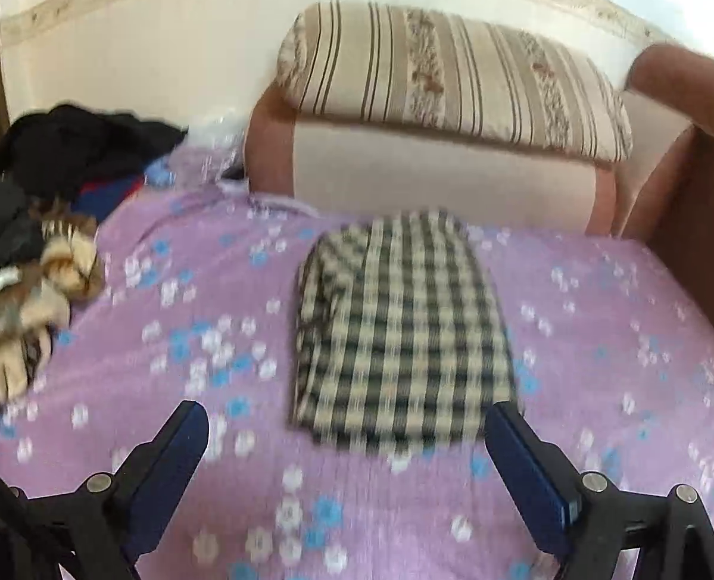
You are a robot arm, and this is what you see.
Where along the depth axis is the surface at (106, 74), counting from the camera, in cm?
68.8
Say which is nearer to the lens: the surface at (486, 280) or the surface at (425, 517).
surface at (425, 517)
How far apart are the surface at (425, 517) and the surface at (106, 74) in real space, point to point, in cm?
115.0
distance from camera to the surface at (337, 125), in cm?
59.8
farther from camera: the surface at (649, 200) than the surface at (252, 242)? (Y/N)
Y.
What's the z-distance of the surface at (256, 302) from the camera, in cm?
44.6
